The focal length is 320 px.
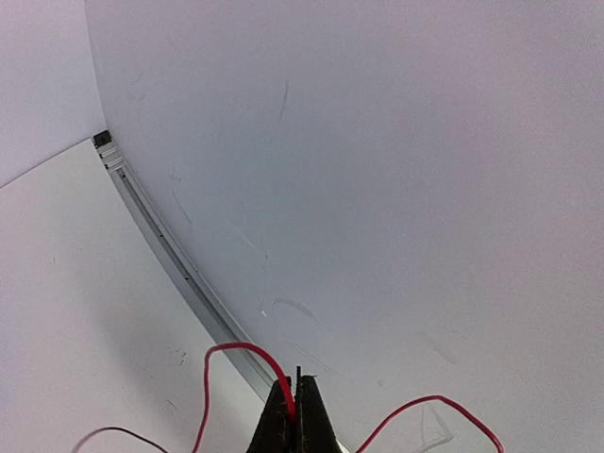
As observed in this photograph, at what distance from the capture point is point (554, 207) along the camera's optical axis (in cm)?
7.6

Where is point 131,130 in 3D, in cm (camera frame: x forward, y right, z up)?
(37.4, -21.3, 12.6)

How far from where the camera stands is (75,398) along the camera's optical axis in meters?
0.296

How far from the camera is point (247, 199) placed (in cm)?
21.8

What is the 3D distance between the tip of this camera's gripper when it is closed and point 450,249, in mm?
78

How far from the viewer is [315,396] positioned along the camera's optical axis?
0.079m

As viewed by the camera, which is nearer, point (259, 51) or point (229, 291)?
point (259, 51)

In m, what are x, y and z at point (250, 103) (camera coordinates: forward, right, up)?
(0.163, -0.024, 0.066)

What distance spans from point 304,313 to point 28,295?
391 mm

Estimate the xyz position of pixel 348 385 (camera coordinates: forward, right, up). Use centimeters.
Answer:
(24.8, 4.5, -13.3)

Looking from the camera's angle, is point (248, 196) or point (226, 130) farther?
point (248, 196)

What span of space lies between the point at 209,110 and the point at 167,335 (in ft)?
0.959

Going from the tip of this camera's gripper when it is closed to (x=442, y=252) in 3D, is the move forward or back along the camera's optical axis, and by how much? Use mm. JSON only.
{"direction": "forward", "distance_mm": 26}

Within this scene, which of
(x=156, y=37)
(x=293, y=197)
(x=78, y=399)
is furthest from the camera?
(x=78, y=399)

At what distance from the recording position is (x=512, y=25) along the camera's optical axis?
61 millimetres

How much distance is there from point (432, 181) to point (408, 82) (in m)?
0.036

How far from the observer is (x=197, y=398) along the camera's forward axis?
13.39 inches

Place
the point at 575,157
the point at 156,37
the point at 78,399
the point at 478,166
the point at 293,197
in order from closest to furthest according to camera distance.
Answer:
the point at 575,157 → the point at 478,166 → the point at 293,197 → the point at 156,37 → the point at 78,399

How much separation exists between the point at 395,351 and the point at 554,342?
97 millimetres

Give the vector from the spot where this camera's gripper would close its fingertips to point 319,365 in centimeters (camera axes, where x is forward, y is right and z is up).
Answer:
(17.9, 2.2, -7.2)

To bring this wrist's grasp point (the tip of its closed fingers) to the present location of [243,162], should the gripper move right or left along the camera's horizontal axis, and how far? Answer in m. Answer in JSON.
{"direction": "left", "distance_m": 0.032}

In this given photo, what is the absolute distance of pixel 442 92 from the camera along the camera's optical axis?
0.088 metres

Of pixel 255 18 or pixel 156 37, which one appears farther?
pixel 156 37

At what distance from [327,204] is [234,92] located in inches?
3.20

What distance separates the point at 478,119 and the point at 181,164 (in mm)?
258

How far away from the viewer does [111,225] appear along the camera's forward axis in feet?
1.393

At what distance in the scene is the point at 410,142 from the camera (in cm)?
10.7
